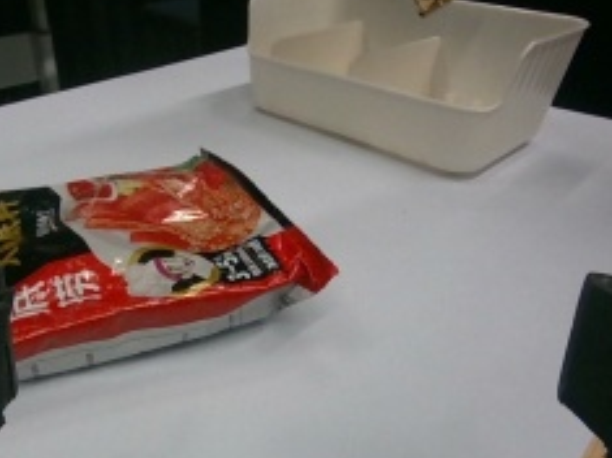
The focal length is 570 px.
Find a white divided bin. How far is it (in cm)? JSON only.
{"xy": [451, 84], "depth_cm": 49.1}
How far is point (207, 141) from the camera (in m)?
0.446
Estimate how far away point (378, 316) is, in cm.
27.2
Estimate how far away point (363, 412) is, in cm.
22.3
